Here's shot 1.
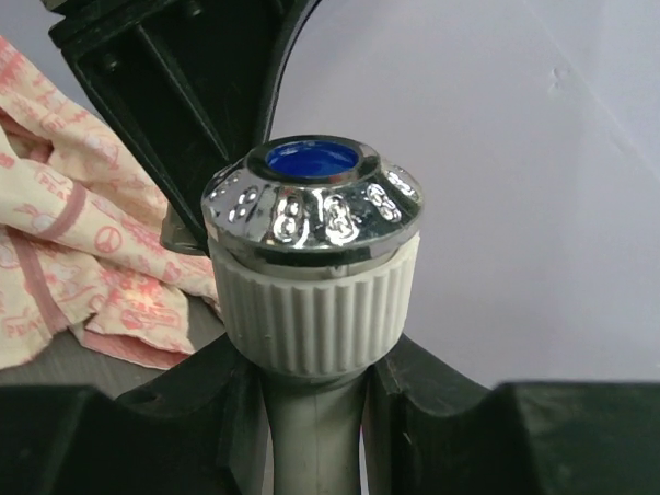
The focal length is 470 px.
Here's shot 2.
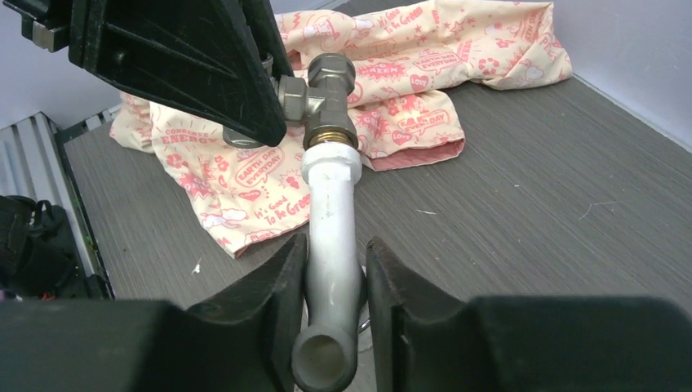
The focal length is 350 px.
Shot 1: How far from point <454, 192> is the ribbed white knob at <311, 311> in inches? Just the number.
25.3

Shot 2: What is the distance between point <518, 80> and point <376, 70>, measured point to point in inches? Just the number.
8.0

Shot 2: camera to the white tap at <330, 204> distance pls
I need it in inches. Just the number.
5.5

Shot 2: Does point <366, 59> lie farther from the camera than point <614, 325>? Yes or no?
yes

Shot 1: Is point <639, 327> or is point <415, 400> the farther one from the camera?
point <639, 327>

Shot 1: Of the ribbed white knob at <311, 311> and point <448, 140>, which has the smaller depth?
ribbed white knob at <311, 311>

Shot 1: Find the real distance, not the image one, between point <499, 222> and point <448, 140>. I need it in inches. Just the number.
5.5

